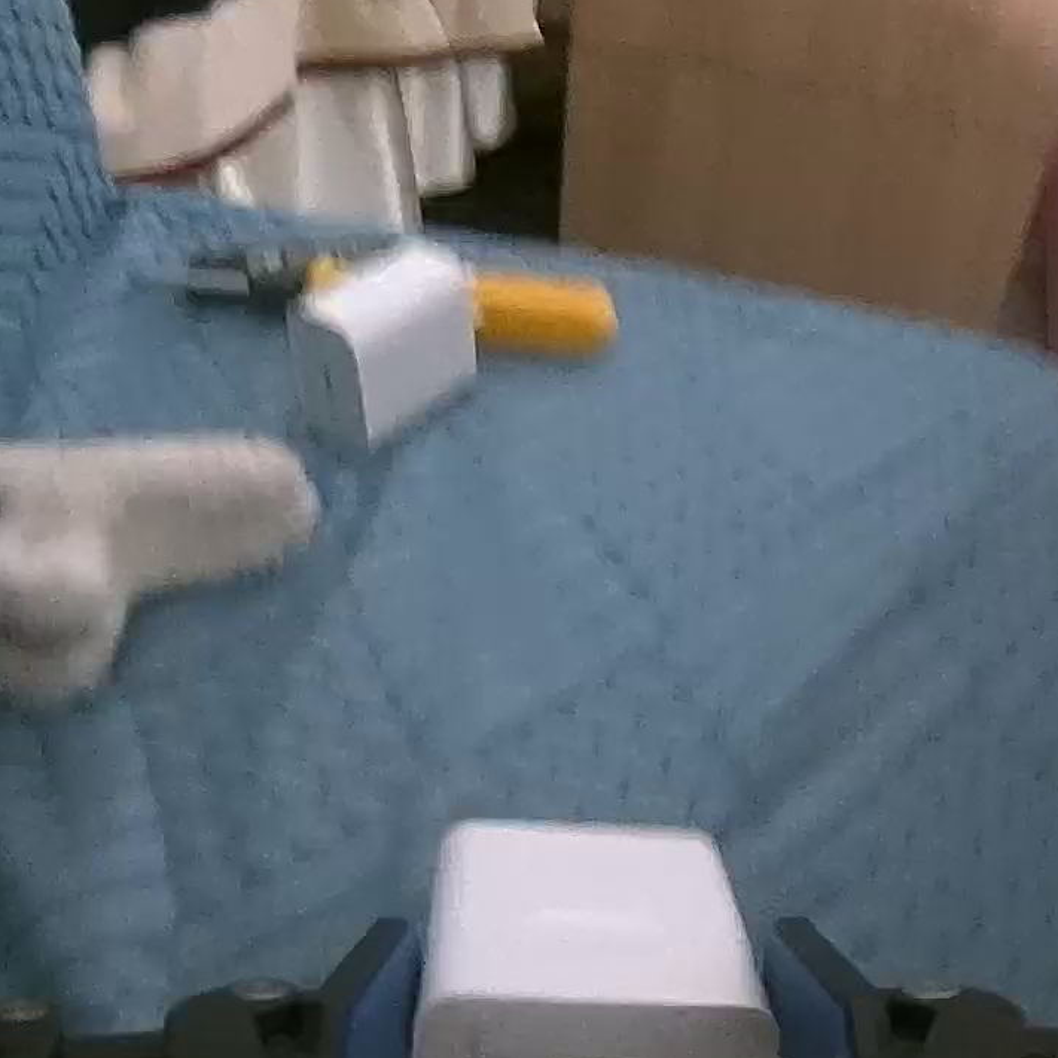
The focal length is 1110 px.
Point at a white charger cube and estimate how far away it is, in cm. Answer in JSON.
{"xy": [592, 1017], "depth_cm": 11.8}
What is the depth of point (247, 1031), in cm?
8.7
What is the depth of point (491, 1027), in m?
0.118
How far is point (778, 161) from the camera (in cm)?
85.4
